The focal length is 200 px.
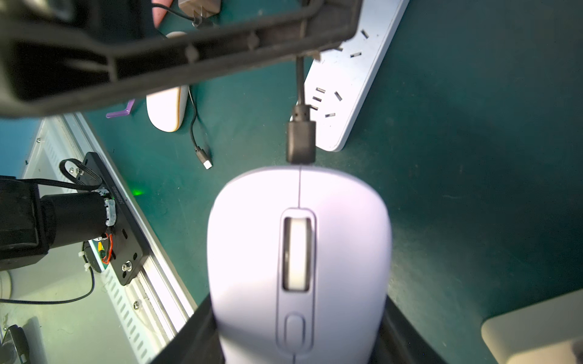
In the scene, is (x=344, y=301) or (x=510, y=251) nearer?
(x=344, y=301)

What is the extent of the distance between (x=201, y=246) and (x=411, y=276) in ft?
0.691

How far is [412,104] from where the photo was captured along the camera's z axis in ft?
0.503

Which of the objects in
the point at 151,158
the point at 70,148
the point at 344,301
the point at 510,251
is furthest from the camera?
the point at 70,148

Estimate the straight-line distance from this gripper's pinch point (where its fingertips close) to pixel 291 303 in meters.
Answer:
0.038

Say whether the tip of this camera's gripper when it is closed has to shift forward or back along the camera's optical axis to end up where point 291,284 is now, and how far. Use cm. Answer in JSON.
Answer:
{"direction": "back", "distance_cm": 3.5}

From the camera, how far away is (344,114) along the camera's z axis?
147 millimetres

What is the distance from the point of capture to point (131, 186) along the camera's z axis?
11.58 inches

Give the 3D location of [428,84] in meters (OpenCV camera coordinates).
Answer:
(0.100, -0.059, 0.149)

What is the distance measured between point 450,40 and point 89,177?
18.50 inches

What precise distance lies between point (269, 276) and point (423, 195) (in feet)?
0.447

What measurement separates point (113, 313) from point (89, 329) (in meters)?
0.079

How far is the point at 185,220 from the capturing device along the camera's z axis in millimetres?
247

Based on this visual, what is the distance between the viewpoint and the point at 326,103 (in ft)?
0.498

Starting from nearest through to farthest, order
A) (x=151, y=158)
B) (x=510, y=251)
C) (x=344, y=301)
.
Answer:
1. (x=344, y=301)
2. (x=510, y=251)
3. (x=151, y=158)

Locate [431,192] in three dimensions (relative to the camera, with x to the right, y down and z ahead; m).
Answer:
(0.101, 0.014, 0.147)

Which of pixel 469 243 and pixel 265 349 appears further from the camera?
pixel 469 243

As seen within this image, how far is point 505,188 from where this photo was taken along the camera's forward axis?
0.131 m

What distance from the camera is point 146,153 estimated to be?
282 millimetres

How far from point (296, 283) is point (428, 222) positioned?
0.131 meters

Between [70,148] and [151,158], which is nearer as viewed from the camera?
[151,158]

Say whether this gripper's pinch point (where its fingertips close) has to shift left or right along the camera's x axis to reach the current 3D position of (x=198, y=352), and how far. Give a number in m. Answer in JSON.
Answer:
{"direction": "left", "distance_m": 0.030}

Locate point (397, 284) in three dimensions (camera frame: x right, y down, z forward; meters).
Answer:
(0.080, 0.080, 0.154)

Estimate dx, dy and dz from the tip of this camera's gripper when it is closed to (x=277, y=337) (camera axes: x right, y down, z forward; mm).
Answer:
(-9, -5, -35)

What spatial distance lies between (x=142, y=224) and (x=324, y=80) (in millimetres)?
290

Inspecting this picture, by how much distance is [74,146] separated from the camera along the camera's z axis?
36.5 cm

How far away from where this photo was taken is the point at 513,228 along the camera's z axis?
129 millimetres
